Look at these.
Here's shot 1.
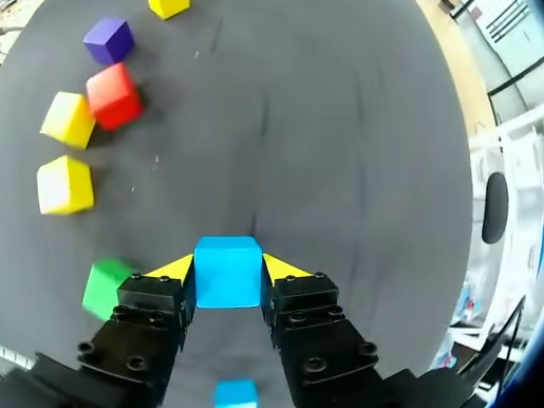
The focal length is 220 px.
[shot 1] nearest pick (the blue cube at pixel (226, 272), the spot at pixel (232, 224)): blue cube at pixel (226, 272)
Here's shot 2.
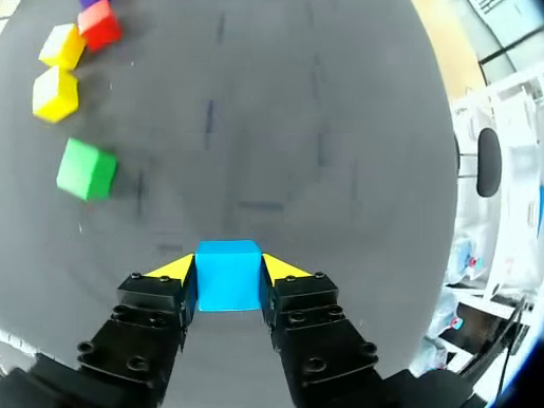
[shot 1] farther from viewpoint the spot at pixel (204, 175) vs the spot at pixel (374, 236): spot at pixel (374, 236)
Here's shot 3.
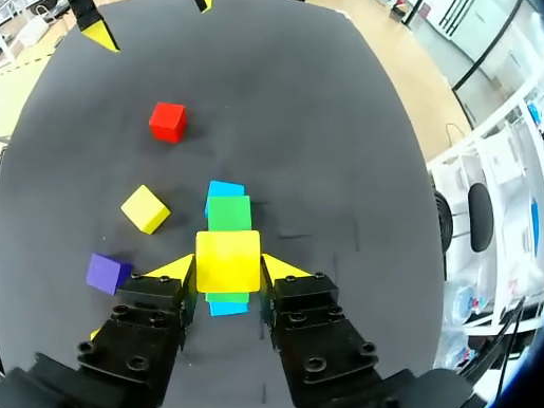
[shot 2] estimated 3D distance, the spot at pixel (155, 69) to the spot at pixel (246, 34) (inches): 3.2
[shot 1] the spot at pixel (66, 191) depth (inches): 3.6
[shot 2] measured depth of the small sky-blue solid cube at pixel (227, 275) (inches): 3.8
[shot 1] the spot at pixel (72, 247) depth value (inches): 4.6
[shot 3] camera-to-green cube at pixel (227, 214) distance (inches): 6.1
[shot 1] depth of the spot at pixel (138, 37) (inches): 5.1
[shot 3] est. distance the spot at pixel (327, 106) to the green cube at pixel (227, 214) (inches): 8.7
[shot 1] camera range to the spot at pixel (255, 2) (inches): 6.1
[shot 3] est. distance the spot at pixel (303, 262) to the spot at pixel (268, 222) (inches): 2.1
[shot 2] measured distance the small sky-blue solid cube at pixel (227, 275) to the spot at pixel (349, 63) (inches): 7.7
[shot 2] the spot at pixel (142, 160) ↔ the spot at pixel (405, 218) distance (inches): 9.0
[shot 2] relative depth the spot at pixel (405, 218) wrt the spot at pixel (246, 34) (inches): 1.7
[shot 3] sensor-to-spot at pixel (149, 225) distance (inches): 6.7
